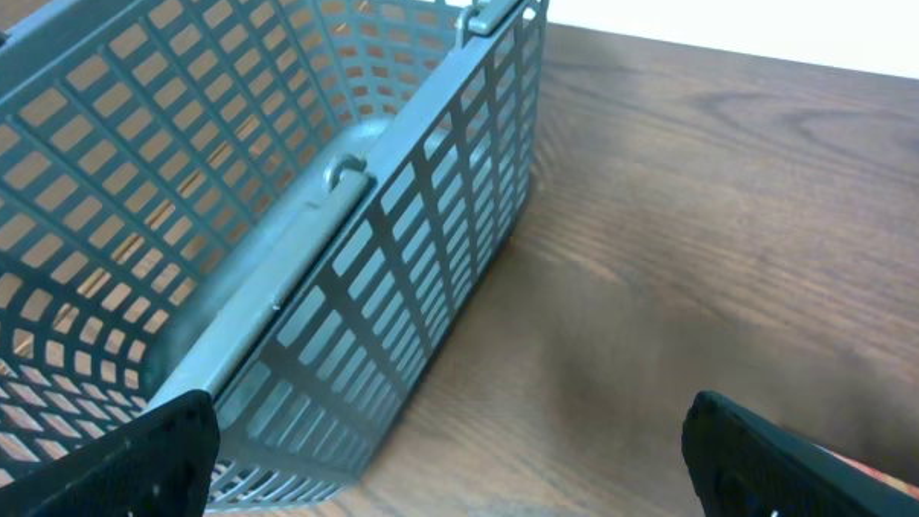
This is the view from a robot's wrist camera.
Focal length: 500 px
How far the fingers are from the basket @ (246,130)? In millimetres, please. Number only. -> 425
